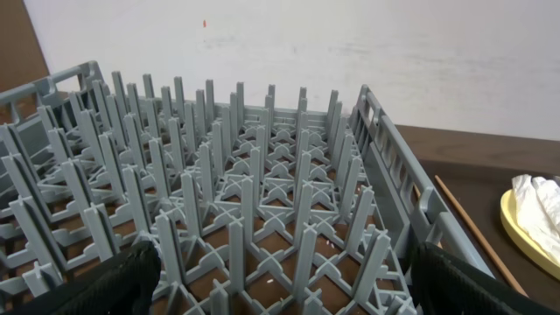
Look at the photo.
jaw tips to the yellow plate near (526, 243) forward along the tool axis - 16.7cm.
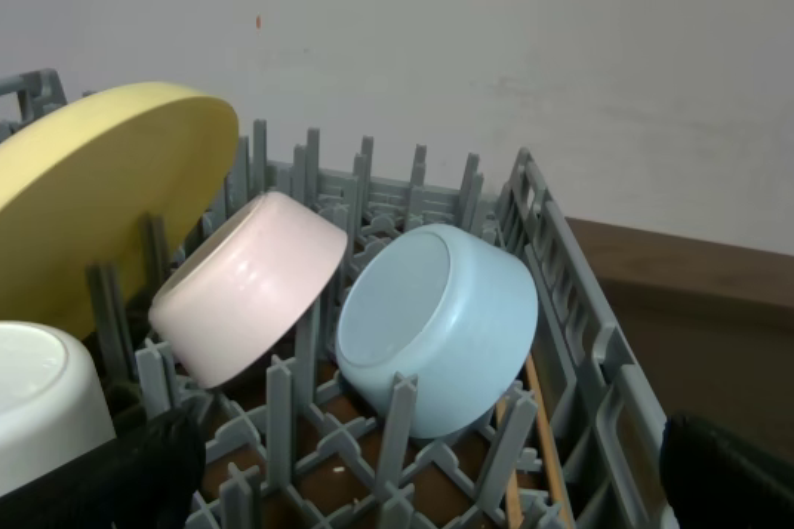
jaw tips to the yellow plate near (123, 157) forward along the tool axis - 11.6cm.
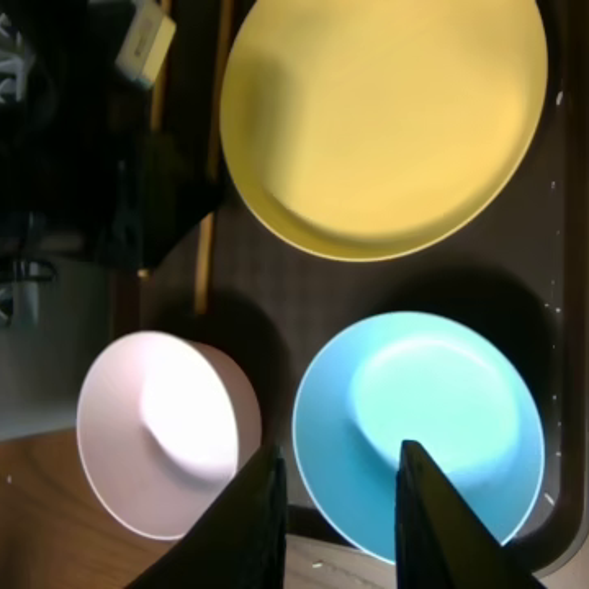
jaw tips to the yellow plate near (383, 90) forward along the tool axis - 25.0cm.
